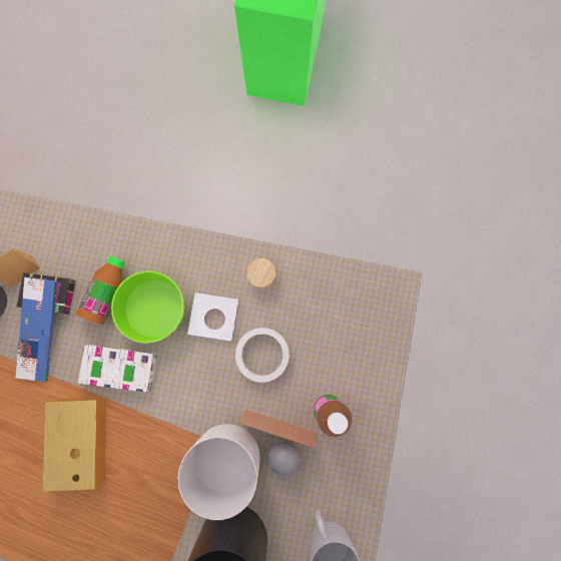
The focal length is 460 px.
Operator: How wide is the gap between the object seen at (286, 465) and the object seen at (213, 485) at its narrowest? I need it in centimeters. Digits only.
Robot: 1.5
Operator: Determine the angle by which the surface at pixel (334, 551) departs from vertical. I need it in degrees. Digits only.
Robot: 90
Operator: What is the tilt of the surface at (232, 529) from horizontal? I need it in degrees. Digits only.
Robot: 90
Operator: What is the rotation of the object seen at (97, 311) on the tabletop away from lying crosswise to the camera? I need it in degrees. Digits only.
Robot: 68
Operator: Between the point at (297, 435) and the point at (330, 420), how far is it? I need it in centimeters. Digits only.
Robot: 11.7
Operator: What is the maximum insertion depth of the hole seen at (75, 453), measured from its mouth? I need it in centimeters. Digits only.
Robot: 1.4
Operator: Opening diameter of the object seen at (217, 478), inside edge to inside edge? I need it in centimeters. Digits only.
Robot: 12.0
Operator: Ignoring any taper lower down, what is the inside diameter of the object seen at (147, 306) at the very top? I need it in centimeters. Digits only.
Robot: 12.4
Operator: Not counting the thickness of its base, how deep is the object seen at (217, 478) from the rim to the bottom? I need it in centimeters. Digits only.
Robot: 11.9
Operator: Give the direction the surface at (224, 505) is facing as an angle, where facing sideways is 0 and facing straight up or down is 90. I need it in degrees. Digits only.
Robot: 1
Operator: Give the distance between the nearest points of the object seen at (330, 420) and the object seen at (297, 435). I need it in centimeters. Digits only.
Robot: 1.8
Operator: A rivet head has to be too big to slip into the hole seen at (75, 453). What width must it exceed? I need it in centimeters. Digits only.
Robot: 1.9
